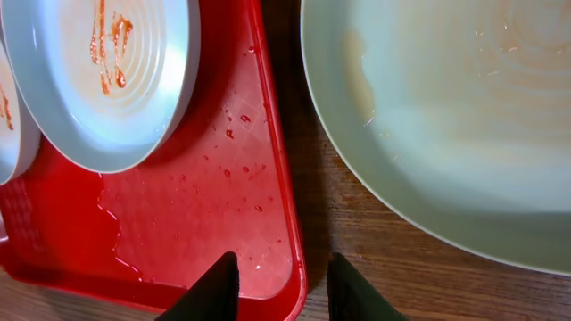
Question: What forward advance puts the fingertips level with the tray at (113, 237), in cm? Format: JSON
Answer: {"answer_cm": 12.4}

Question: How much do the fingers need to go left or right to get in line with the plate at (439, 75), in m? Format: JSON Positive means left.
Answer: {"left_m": -0.065}

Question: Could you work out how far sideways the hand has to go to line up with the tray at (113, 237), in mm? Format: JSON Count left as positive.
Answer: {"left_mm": 146}

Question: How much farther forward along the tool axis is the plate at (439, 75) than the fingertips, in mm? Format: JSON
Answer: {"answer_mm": 52}

